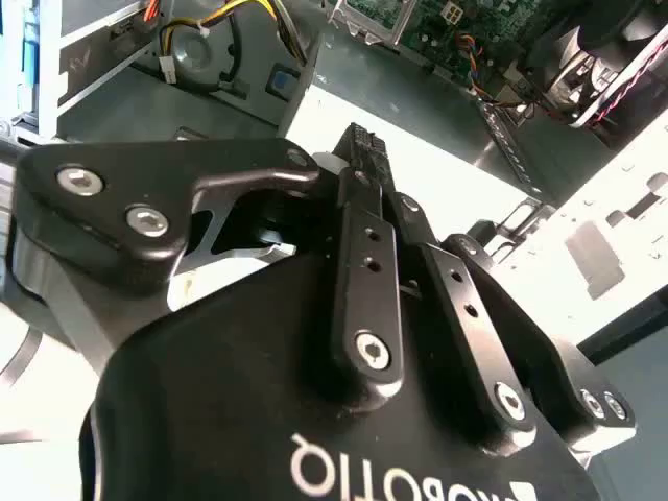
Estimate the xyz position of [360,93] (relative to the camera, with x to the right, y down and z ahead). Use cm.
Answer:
(1.5, -7.9, 21.0)

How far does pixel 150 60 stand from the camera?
315 millimetres

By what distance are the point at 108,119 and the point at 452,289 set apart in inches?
10.84

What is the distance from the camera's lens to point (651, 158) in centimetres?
18.7

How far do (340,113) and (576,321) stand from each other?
0.48m

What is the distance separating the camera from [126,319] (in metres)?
0.07

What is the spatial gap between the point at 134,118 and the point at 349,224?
0.840ft

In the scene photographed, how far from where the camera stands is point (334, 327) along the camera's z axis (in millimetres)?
71

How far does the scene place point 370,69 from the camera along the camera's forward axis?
0.25 m

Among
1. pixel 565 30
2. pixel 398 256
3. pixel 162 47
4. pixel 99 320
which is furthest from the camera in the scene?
pixel 162 47

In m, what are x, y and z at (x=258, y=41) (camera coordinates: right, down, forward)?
(-0.056, -0.158, 0.313)

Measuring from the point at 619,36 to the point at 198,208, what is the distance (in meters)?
0.21

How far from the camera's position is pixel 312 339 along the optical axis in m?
0.08

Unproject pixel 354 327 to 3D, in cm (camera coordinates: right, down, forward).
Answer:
(0.4, 1.4, 7.2)

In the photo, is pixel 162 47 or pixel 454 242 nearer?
pixel 454 242

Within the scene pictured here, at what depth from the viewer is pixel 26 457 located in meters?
0.40

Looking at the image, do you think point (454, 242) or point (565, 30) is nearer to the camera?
point (454, 242)

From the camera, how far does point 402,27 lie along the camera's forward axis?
274 millimetres

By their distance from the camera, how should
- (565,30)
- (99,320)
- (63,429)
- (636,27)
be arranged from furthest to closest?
(63,429), (565,30), (636,27), (99,320)

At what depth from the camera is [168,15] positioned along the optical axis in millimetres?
295

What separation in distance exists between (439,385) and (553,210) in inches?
6.60

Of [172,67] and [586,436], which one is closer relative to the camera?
[586,436]

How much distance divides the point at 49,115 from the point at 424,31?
244 millimetres
